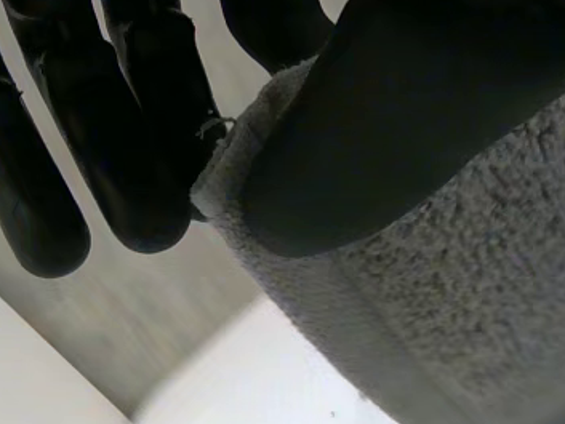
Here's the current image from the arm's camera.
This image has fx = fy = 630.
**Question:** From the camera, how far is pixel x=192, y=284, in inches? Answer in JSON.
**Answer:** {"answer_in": 28.0}

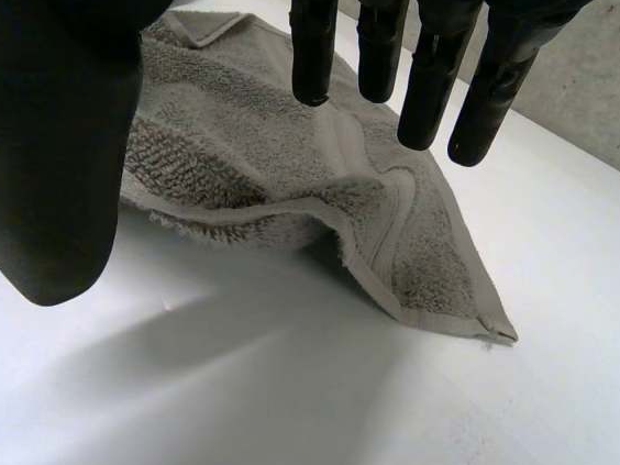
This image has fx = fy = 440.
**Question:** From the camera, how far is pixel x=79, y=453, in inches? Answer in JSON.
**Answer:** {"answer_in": 4.2}

